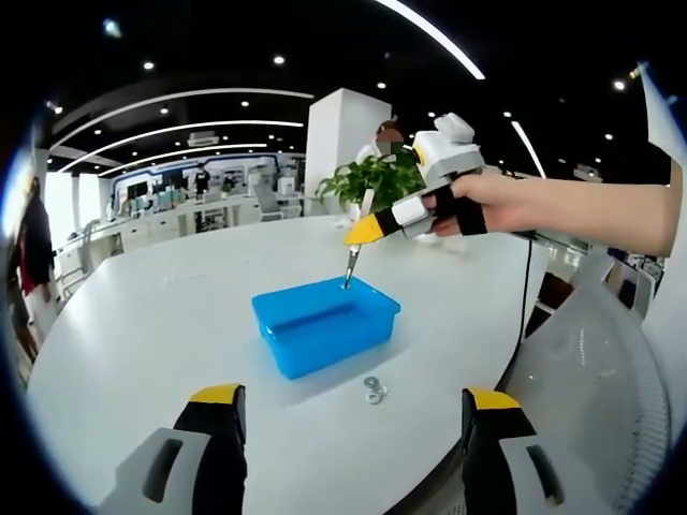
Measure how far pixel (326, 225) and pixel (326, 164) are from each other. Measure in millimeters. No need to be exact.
2291
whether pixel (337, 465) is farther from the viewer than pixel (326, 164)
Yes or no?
No.
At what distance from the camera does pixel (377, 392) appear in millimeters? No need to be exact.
223
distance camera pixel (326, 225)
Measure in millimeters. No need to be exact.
1003
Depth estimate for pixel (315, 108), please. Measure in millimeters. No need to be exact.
2728
